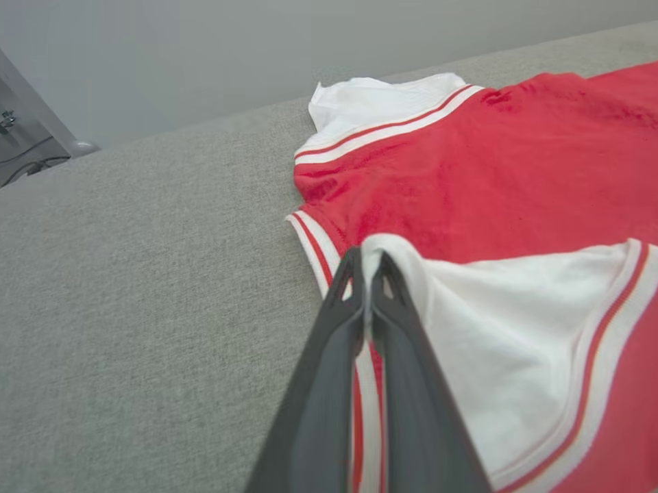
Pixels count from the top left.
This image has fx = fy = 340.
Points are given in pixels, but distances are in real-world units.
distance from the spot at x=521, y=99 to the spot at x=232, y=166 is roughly 0.229 metres
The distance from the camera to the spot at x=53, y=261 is 0.232 metres.
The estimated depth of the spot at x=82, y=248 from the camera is 0.234 metres.
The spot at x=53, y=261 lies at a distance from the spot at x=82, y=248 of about 0.020 metres.
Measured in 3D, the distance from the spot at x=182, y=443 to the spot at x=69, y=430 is 0.060 metres.
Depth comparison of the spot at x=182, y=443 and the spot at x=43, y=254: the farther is the spot at x=43, y=254.
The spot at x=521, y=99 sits 0.240 metres from the camera.
